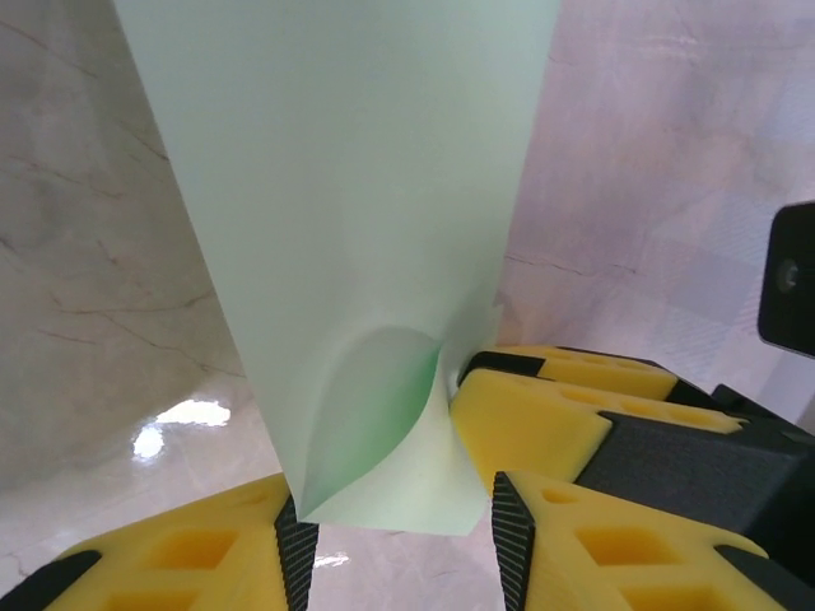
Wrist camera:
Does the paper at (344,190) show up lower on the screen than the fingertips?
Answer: No
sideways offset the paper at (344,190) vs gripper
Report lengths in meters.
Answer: 0.012 to the left
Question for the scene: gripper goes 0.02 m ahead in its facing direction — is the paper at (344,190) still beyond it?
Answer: Yes
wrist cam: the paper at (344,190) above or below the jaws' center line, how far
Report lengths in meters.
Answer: 0.049 up
